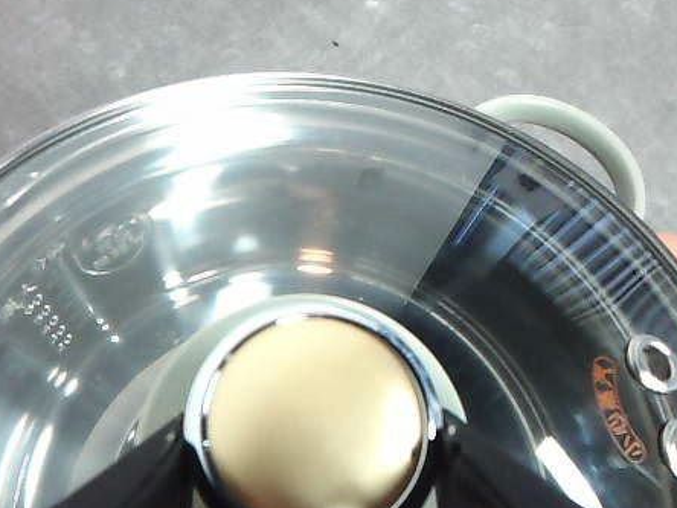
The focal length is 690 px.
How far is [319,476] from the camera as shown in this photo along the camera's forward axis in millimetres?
106

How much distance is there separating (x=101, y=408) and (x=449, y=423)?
6.03 inches

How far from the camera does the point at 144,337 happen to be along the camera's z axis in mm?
234

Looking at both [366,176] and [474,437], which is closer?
[474,437]

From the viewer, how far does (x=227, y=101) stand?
8.40 inches

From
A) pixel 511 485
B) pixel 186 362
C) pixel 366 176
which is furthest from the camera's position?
pixel 366 176

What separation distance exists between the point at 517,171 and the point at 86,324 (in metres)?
0.145

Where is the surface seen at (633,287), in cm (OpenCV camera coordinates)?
(8.6, 1.0, 20.5)

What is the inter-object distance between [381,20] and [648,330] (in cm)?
27.4

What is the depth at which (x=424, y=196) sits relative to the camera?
8.98 inches

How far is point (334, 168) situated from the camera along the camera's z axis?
0.741ft

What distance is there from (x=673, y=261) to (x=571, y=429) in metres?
0.062

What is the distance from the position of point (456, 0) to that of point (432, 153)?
241mm

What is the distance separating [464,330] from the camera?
0.813 feet

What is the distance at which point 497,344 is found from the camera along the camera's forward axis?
24.1 cm

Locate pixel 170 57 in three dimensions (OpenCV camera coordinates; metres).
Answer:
(-0.094, -0.109, 0.390)

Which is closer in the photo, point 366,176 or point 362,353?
point 362,353

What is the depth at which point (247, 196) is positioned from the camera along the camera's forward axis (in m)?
0.225

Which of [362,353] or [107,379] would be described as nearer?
[362,353]

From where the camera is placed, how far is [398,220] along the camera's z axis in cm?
23.4

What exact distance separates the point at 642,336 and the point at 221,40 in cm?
28.8

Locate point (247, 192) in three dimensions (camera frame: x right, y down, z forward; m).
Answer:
(-0.029, -0.020, 0.224)

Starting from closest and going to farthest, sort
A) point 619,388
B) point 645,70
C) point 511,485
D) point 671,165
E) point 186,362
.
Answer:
point 511,485 < point 186,362 < point 619,388 < point 671,165 < point 645,70
